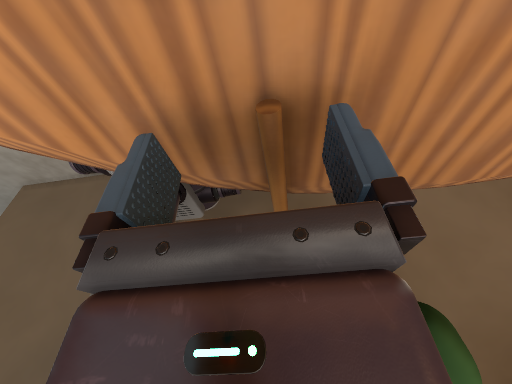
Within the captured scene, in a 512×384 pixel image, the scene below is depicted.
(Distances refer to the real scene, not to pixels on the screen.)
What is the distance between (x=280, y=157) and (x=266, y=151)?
1.2 centimetres

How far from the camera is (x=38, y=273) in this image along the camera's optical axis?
115.5cm

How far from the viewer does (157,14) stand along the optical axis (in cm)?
9.9

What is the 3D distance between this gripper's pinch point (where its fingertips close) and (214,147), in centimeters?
4.6

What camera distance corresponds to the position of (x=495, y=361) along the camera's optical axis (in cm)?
69.4

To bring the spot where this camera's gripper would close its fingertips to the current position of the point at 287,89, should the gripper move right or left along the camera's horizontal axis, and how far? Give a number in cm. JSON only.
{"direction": "right", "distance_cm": 2.6}

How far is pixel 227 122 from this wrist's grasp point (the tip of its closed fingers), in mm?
31

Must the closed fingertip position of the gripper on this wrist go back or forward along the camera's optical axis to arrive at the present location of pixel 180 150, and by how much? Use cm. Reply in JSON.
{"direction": "forward", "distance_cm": 3.9}

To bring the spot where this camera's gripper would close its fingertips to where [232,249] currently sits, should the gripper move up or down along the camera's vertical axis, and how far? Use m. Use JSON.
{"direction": "down", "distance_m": 0.045}

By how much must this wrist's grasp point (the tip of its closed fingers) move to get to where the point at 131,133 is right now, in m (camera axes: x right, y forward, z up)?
(-0.082, 0.025, 0.014)

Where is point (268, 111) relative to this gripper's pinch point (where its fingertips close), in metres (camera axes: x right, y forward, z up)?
(0.014, -0.001, 0.020)

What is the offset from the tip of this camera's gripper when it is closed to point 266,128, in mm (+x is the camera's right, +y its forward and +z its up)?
(14, 6, 12)

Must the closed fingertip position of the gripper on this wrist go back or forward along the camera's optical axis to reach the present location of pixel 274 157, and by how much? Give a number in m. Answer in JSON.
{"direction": "forward", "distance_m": 0.026}

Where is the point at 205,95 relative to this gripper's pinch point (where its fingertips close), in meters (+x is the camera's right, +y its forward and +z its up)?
(-0.024, 0.003, 0.031)

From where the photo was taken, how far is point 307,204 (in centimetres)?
113.3

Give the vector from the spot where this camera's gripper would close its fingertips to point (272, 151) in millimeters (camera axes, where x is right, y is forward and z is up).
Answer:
(19, 22, 0)

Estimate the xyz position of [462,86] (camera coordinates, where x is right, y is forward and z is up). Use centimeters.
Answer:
(12.7, 13.2, 6.5)

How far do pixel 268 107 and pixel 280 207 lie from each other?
10.7 cm

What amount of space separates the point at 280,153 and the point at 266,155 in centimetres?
1.0

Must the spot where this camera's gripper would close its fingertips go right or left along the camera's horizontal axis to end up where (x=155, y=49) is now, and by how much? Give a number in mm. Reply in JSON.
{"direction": "left", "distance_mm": 45}
